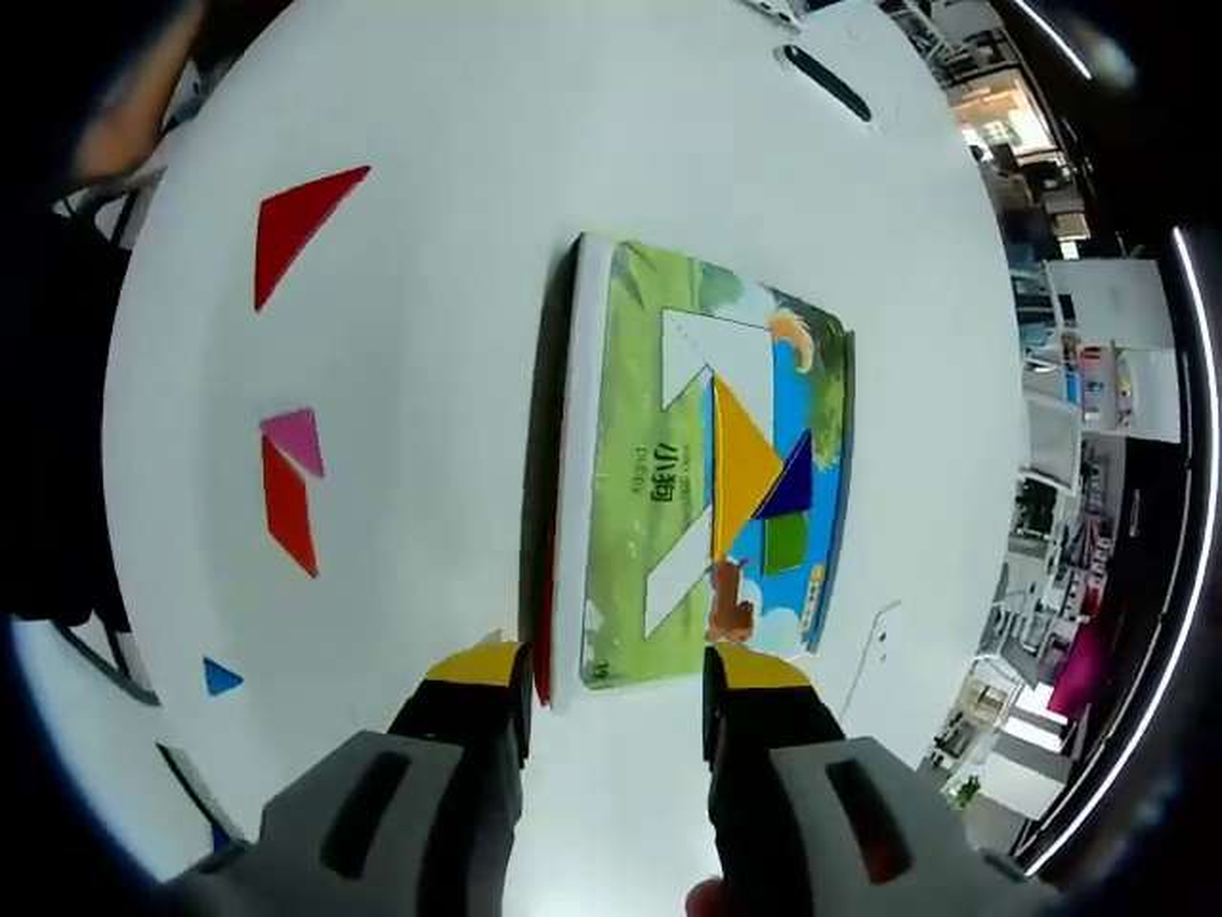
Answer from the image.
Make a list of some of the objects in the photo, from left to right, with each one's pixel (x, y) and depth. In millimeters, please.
- red parallelogram piece: [285, 490], 130 mm
- pink triangle piece: [296, 434], 131 mm
- tangram puzzle book: [709, 407], 174 mm
- yellow triangle piece: [747, 465], 184 mm
- green square piece: [785, 537], 198 mm
- dark blue triangle piece: [793, 491], 197 mm

